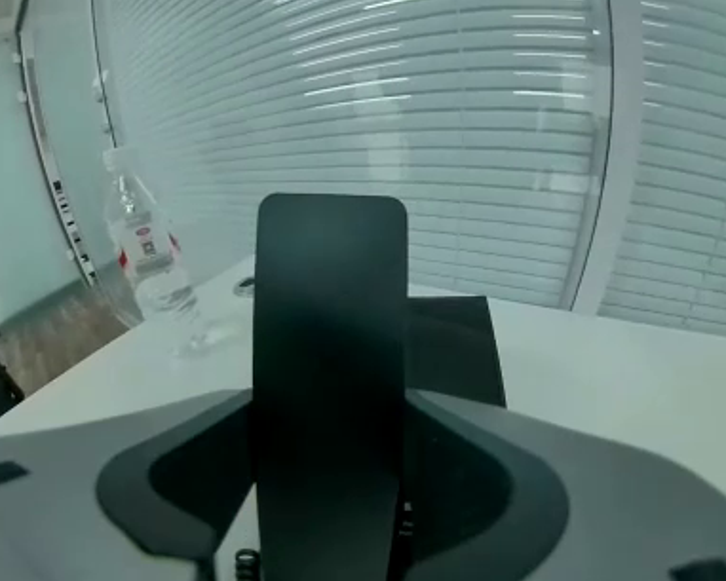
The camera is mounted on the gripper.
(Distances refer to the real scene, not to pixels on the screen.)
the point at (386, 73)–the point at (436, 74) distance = 6.1 centimeters
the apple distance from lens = no apple visible
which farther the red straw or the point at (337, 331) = no red straw in this image
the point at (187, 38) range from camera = 34.9 centimeters
